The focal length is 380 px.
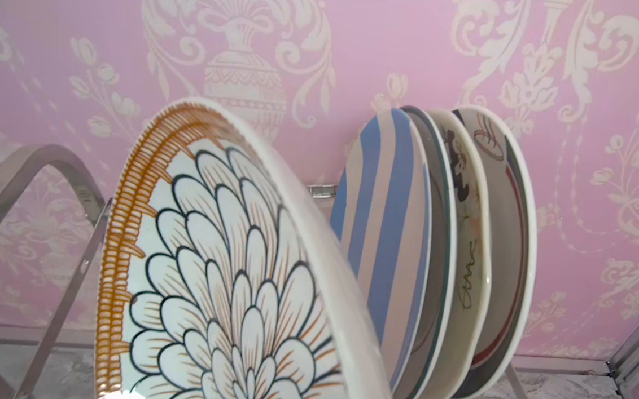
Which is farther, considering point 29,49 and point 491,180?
point 29,49

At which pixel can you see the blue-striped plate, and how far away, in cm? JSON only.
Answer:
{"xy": [383, 240], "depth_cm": 22.4}

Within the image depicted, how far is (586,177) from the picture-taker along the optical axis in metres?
0.394

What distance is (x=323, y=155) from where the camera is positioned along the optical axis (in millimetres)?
435

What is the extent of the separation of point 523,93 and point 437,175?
230 mm

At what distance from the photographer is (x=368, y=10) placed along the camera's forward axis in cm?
34.2

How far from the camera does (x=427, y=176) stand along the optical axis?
19.2 centimetres

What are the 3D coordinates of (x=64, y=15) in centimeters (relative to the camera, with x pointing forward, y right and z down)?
(39.6, -22.0, -15.2)

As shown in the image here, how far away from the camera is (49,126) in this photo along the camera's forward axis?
471 millimetres

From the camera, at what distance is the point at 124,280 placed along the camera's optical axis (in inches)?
8.43

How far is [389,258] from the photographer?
21.4cm

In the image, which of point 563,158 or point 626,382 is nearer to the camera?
point 563,158

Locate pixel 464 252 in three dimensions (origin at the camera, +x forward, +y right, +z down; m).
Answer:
(0.183, 0.074, 0.025)

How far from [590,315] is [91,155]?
707 mm

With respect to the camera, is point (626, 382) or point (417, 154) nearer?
point (417, 154)

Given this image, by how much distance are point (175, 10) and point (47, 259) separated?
1.348 ft

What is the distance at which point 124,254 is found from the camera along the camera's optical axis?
0.213m

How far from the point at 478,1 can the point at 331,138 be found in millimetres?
187
